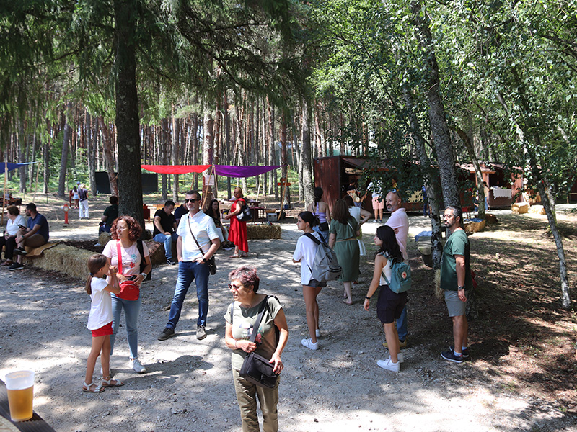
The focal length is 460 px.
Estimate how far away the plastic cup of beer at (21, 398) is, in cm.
238.9
